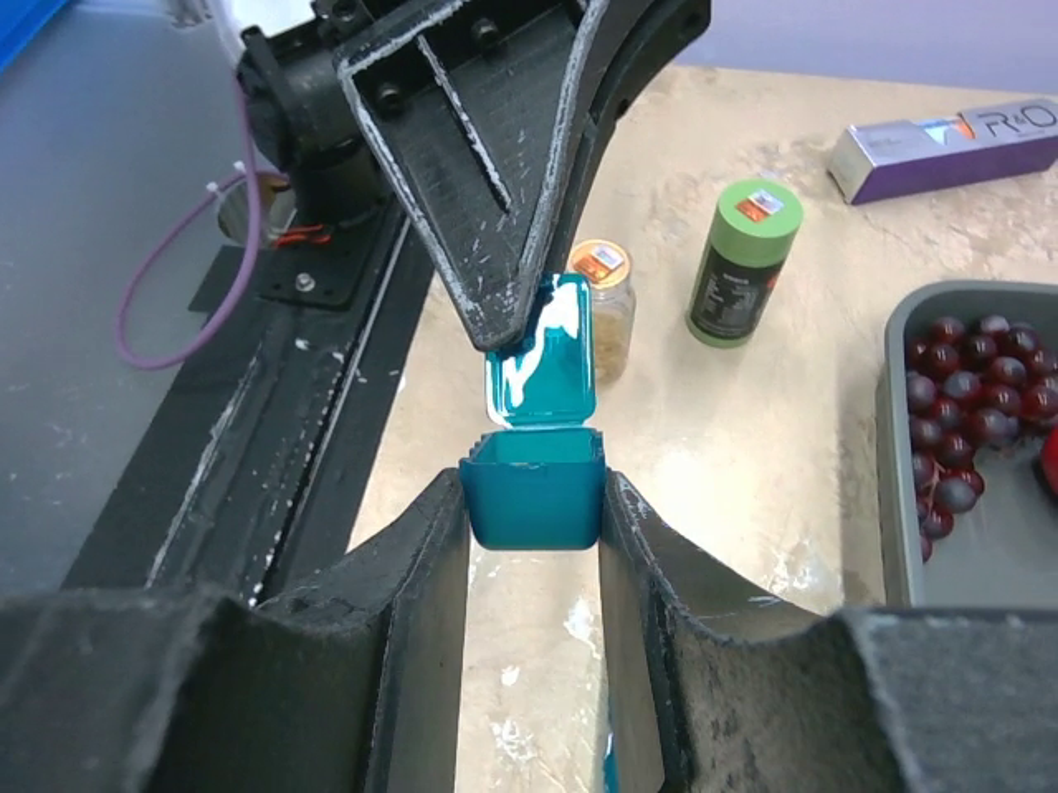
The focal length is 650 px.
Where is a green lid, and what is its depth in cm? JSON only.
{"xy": [757, 215], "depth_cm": 37.3}
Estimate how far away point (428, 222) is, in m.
0.167
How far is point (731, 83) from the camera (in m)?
0.618
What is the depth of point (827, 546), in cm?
38.0
